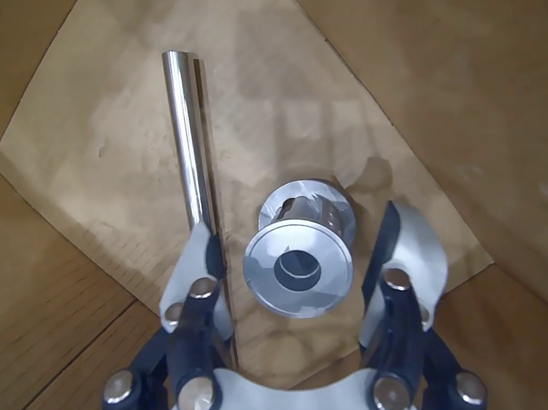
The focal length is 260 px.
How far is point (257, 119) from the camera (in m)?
0.15
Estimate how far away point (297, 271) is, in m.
0.12
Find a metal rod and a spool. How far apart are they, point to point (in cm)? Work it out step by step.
Metal rod: pixel (181, 67), depth ≈ 13.4 cm
Spool: pixel (299, 261), depth ≈ 11.9 cm
Offset in the image plane ≈ 11.7 cm
Depth offset = 13.4 - 11.9 = 1.5 cm
Straight-line distance = sqrt(offset in the image plane^2 + depth offset^2) = sqrt(11.7^2 + 1.5^2) = 11.8 cm
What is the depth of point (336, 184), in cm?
16.3
